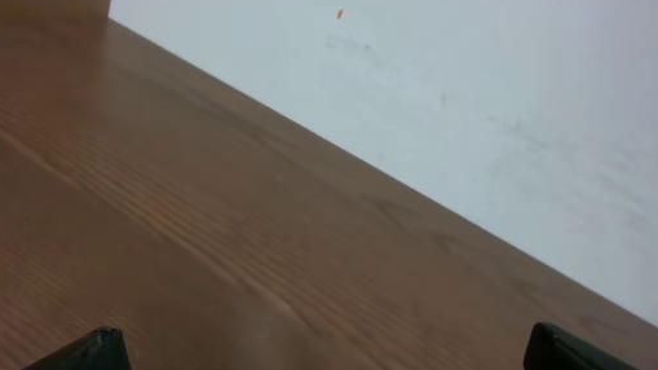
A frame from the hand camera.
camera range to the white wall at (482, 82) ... 0.53 metres
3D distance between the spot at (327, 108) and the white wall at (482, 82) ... 0.21 metres
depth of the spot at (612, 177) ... 0.54 metres
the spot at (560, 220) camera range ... 0.58 metres
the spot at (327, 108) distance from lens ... 0.61 metres
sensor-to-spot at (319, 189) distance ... 0.49 metres
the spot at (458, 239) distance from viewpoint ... 0.54 metres
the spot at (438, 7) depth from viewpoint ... 0.52 metres
